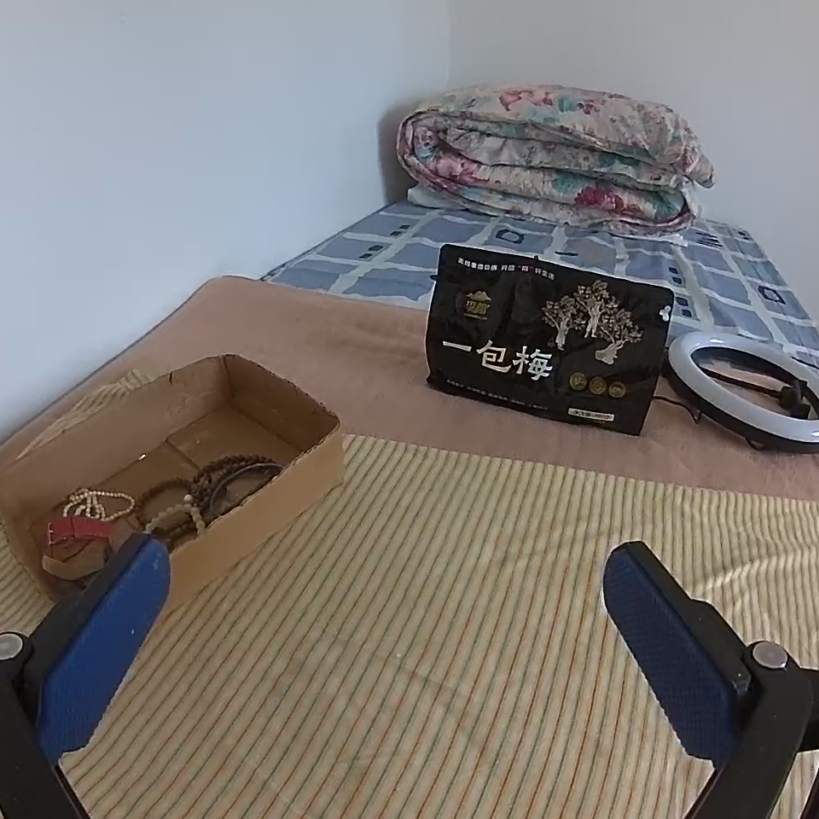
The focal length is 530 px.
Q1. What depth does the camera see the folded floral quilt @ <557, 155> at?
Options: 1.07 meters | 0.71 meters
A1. 1.07 meters

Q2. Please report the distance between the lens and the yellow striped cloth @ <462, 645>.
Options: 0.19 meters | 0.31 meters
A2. 0.31 meters

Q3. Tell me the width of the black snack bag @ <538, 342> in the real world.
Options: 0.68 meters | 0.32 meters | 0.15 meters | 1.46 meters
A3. 0.15 meters

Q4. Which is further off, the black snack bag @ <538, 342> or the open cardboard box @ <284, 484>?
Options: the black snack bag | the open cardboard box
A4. the black snack bag

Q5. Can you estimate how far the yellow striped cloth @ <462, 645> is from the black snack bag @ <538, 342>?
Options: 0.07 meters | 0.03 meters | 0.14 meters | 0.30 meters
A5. 0.30 meters

